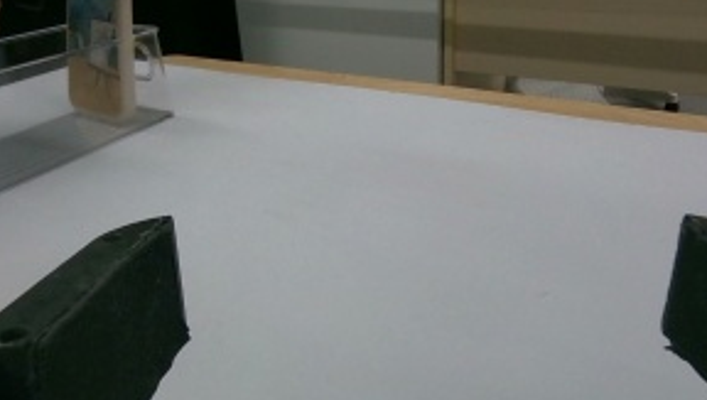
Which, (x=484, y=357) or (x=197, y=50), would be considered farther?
(x=197, y=50)

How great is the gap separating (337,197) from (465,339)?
136mm

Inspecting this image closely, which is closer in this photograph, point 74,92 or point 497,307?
point 497,307

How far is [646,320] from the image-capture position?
21.4 cm

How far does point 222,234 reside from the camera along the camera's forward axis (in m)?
0.295

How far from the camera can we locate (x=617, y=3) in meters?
1.273

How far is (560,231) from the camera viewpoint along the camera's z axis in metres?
0.275

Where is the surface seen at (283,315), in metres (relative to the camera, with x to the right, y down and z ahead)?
(-0.030, 0.051, 0.234)

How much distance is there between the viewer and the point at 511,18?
1417 mm

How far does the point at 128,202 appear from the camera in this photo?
335 millimetres

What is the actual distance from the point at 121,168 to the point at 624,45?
1.309 metres

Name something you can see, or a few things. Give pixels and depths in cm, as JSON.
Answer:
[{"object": "phone case", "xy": [96, 20], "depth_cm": 42.6}]

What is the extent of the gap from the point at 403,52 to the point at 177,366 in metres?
1.476

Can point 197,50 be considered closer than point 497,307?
No

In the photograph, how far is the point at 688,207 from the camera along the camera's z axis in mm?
286

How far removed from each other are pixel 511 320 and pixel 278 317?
10.0 cm

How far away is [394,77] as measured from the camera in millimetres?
1636

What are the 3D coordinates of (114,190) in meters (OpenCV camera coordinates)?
(-0.156, -0.006, 0.353)
